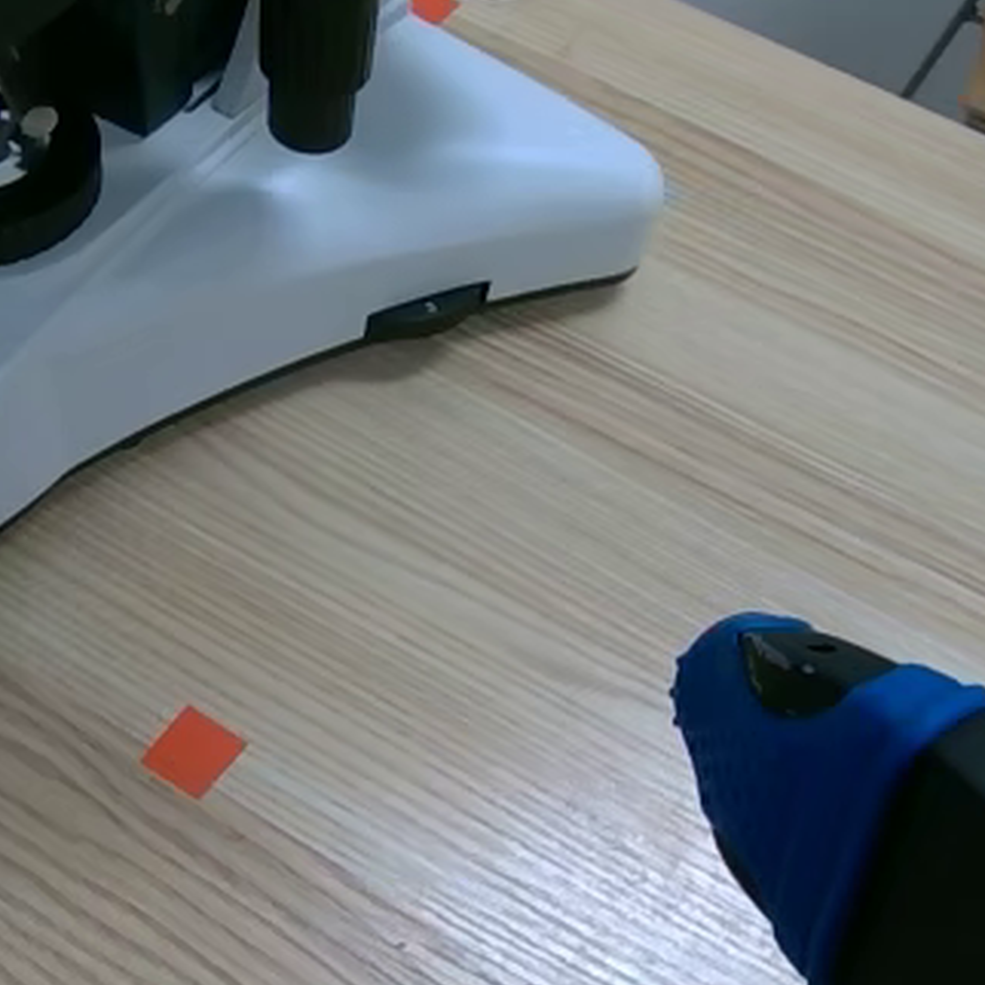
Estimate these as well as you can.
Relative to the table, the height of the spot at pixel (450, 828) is 0.000 m.
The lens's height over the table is 0.288 m.
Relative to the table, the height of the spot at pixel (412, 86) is 0.059 m.
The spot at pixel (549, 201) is 0.046 m above the table.
